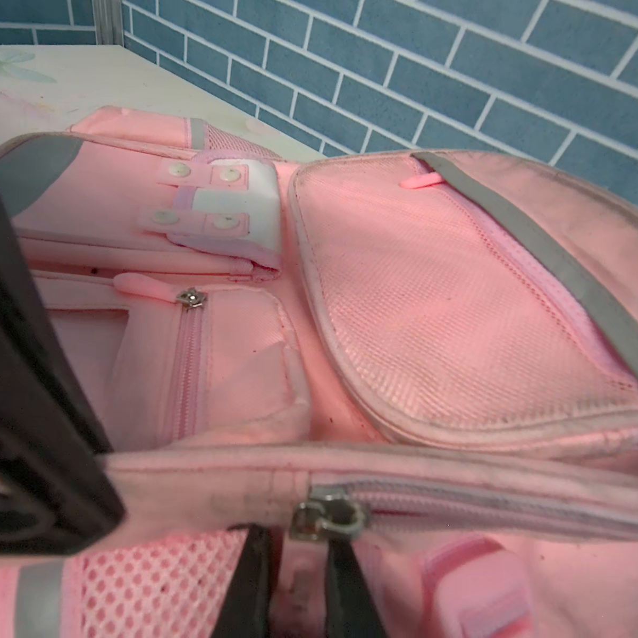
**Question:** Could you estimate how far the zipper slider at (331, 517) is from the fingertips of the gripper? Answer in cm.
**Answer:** 2.3

